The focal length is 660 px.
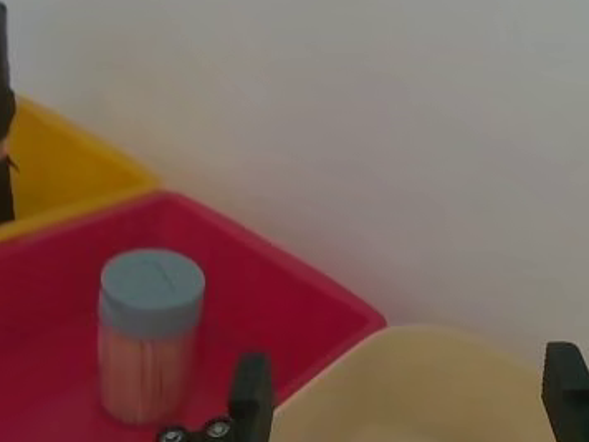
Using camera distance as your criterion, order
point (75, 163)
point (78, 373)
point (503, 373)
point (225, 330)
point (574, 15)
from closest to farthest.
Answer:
point (574, 15), point (503, 373), point (78, 373), point (225, 330), point (75, 163)

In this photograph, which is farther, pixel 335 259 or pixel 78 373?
pixel 335 259

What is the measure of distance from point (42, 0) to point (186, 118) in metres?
0.18

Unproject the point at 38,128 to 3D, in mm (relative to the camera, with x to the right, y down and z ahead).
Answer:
(-183, -67, 496)

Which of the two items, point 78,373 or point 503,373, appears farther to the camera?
point 78,373

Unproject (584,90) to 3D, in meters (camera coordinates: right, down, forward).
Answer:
(0.149, -0.068, 0.321)

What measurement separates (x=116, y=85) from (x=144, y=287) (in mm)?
263

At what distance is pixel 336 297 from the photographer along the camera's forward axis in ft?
1.21

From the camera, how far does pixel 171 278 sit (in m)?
0.33

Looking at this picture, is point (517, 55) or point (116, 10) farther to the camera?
point (116, 10)

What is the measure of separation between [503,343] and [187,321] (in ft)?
0.63

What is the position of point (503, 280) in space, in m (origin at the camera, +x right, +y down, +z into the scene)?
(0.125, 0.036, 0.379)

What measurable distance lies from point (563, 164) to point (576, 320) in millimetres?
91

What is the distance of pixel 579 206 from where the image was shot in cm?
33.9

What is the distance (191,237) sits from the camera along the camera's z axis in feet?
1.40

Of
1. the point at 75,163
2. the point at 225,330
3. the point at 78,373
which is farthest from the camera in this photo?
the point at 75,163

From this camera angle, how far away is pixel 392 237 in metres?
0.42

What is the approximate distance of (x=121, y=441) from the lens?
34.3 centimetres

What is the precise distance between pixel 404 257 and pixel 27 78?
1.278ft

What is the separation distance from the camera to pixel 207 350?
16.19 inches

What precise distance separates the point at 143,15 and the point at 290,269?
0.24m

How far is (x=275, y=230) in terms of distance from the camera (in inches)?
18.81

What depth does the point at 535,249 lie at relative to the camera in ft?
1.19
